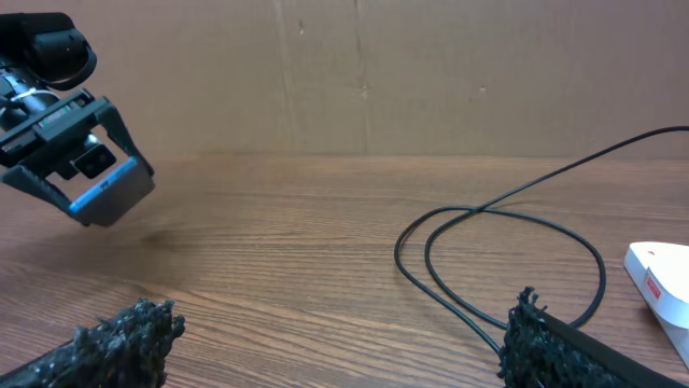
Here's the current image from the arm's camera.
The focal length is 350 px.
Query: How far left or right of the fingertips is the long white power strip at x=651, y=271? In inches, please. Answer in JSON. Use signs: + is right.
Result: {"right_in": 9.5}
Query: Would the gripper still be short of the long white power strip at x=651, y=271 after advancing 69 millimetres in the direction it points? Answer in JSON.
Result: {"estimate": true}
